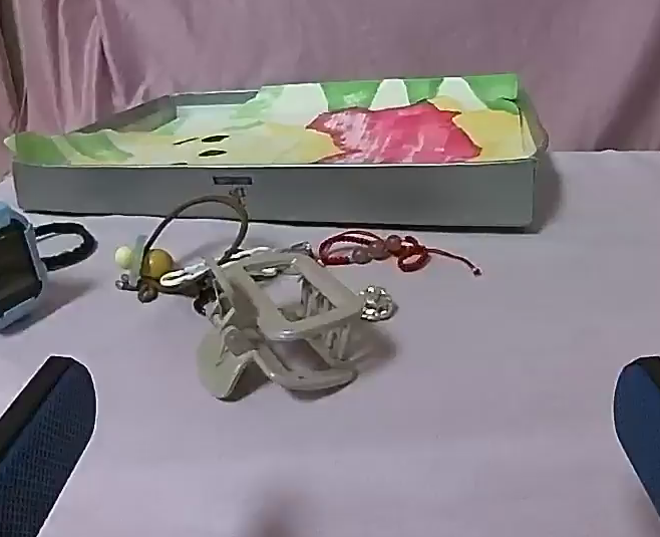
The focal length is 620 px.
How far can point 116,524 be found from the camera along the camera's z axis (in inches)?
6.30

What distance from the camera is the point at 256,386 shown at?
0.22 metres

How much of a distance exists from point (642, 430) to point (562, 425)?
0.10 meters

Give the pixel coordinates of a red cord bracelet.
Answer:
(390, 253)

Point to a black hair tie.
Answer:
[69, 248]

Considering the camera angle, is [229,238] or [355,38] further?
[355,38]

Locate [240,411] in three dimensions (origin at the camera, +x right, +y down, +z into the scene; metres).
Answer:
(-0.031, 0.049, 0.207)

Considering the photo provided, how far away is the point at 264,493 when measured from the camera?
17.2cm

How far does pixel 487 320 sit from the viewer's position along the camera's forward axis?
0.802ft

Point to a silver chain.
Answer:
(195,278)

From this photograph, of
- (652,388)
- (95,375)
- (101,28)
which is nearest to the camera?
(652,388)

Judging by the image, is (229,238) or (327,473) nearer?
(327,473)

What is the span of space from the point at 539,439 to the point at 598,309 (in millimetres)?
86

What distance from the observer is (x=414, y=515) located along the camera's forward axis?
0.16 metres

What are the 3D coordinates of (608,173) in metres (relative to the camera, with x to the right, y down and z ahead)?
(0.190, -0.061, 0.387)

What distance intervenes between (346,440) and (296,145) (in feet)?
1.10

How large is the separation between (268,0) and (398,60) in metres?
0.27

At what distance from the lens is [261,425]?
7.87 inches

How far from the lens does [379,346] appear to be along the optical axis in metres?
0.24

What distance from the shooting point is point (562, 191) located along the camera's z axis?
362 mm
